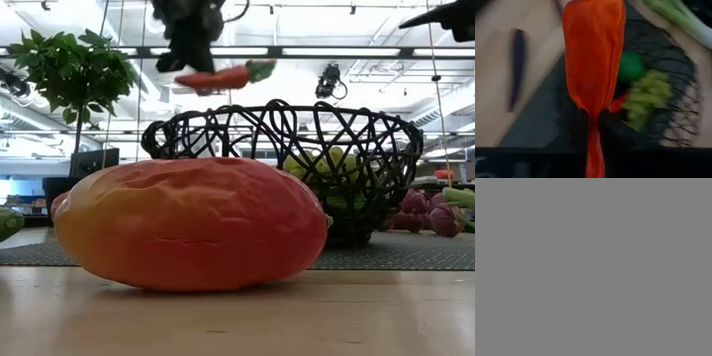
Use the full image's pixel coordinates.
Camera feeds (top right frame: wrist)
(1) Please identify which of point (517,24) and the red chili at (594,64) is nearest the camera.
Solution: the red chili at (594,64)
(2) Give an estimate of the distance between point (530,63) and the red chili at (594,64). Use millimeters.
Solution: 275 millimetres
(3) How far does point (599,126) lie from the point of view of this shot in millimeters?
Solution: 101 millimetres
(4) Which sits in front relative to the camera, point (641,54) or point (536,68)?
Solution: point (536,68)
(5) What's the spatial distance between point (479,135) and point (517,24) in millimeters?
Solution: 239 millimetres
(6) What's the depth of point (530,63) in this frame in millimeters?
Solution: 333 millimetres
(7) Calculate the distance from point (641,54) to point (536,68). Use millimeters.
Solution: 271 millimetres
